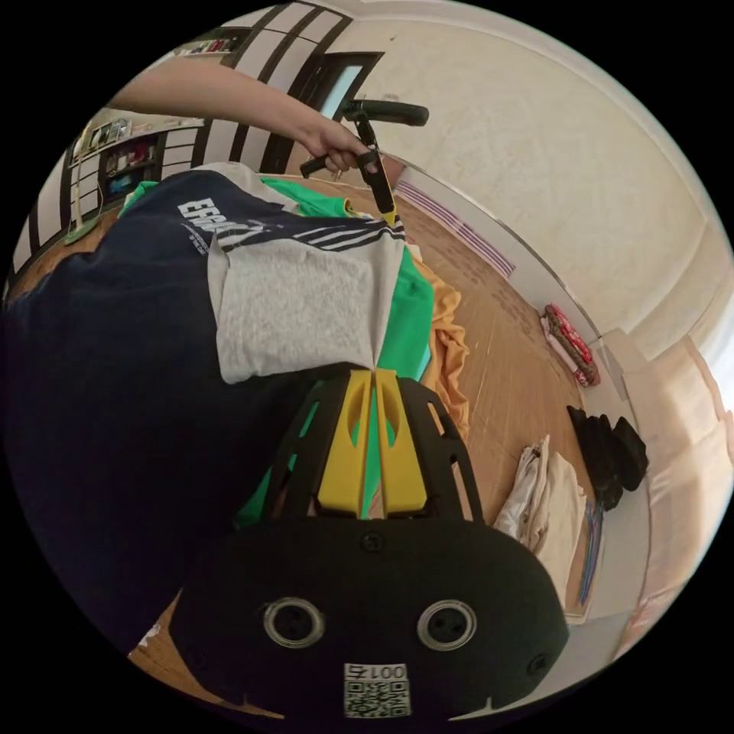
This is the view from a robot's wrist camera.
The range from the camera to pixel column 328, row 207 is 45.1cm.
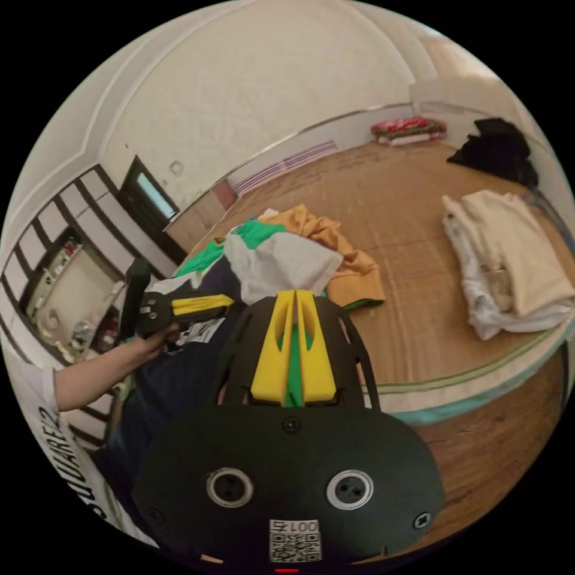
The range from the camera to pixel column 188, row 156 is 154.8cm.
